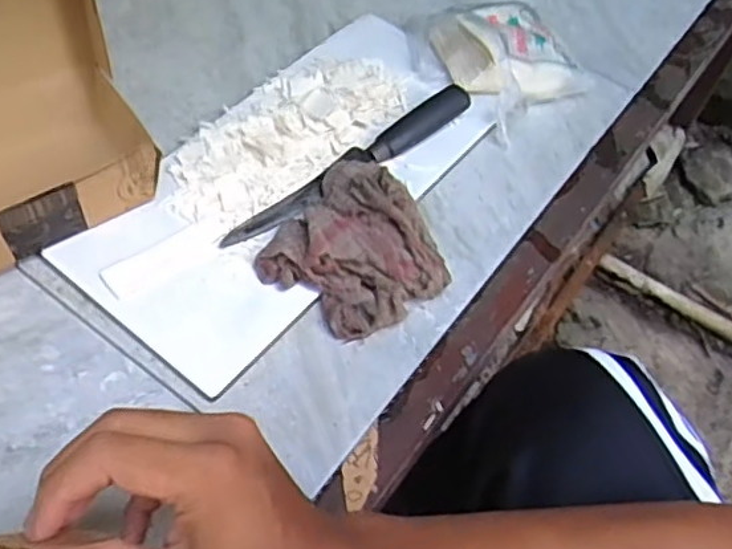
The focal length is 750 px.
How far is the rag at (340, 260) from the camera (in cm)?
56.7
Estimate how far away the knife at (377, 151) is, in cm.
61.6
